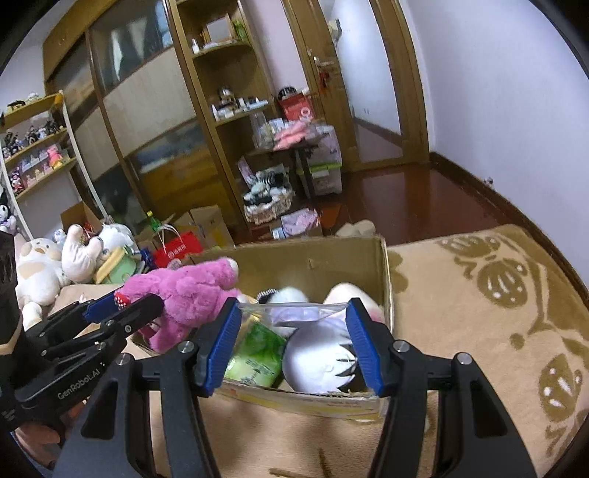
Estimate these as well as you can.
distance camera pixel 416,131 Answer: approx. 1.514 m
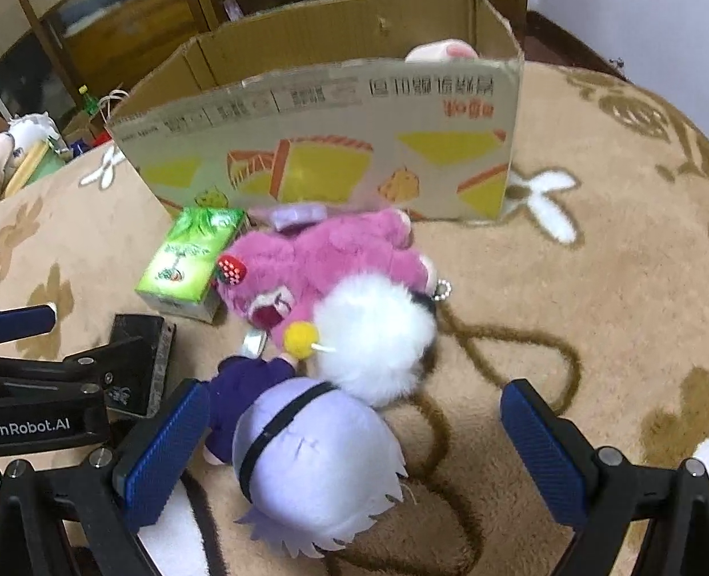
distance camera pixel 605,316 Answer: approx. 0.163 m
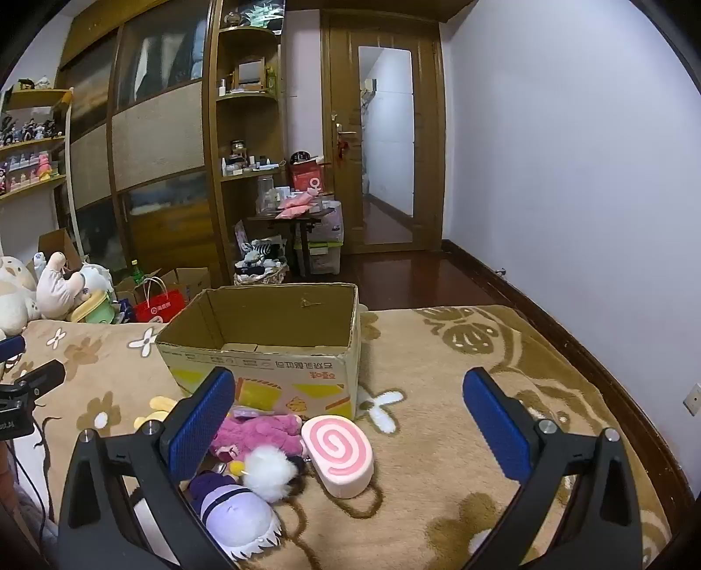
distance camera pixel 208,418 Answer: approx. 0.076 m
